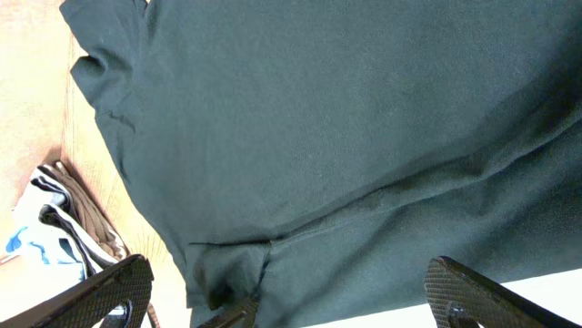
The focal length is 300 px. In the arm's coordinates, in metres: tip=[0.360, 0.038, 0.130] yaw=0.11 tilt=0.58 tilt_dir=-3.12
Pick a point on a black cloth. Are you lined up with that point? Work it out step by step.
Black cloth: pixel (342, 135)
Spot straight below the gripper: (400, 151)
Gap right in the picture: about -0.044 m
Gap up in the picture: about 0.004 m
Picture right, in the arm's axes = (cos(yaw), sin(yaw)) = (cos(0.11), sin(0.11)) = (0.994, 0.110)
Picture up, in the arm's axes = (-sin(yaw), cos(yaw)) = (-0.110, 0.994)
Move = gap right * picture right + gap up * picture up = -0.044 * (0.994, 0.110) + 0.004 * (-0.110, 0.994) = (-0.044, -0.001) m
Goal = tip + move = (0.360, 0.038) + (-0.044, -0.001) = (0.316, 0.037) m
Length of the move = sqrt((-0.044)^2 + (-0.001)^2) = 0.044 m
Lined up (within 0.02 m)? 0.044 >= 0.02, so no
